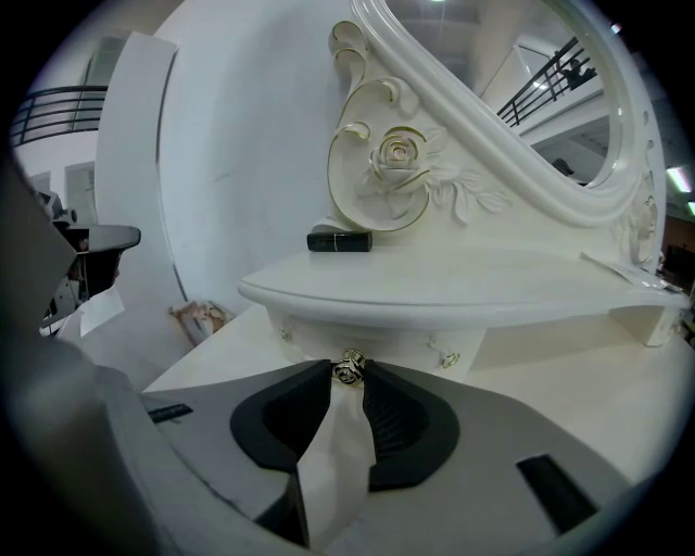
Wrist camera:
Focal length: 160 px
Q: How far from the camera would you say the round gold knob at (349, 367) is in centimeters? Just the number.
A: 9.9
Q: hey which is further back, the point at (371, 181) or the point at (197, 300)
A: point at (197, 300)
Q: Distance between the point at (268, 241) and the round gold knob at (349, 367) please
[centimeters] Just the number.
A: 26.9
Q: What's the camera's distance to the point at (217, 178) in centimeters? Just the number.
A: 26.8
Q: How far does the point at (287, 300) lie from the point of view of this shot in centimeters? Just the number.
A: 9.3
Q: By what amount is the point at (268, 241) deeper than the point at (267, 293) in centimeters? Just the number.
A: 18.5
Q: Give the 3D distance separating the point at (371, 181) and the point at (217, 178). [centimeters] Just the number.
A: 34.4
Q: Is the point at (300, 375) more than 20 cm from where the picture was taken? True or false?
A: false
